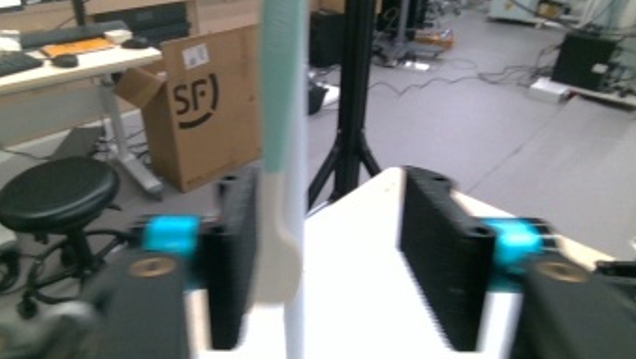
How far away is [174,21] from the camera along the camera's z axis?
250.9 centimetres

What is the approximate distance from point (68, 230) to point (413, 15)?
368.8 cm

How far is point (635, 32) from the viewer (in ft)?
9.488

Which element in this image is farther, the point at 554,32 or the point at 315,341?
the point at 554,32

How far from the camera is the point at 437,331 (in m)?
0.497

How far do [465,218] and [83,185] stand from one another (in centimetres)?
118.9

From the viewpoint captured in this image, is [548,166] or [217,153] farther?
[548,166]

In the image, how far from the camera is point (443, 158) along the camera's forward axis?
2.230m

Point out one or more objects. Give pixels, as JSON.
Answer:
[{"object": "utensil", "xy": [281, 96]}]

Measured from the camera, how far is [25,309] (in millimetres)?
1172

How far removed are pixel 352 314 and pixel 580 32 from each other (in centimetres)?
319.5

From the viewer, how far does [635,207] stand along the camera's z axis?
6.269ft

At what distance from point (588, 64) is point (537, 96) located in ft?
1.192

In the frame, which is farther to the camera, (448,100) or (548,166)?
(448,100)

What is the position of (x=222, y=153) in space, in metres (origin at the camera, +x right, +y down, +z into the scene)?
(-0.447, -0.124, 1.892)

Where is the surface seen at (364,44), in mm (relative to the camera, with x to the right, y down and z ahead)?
(153, -458, 1393)

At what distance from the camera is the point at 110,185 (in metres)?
1.094

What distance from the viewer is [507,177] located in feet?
6.870
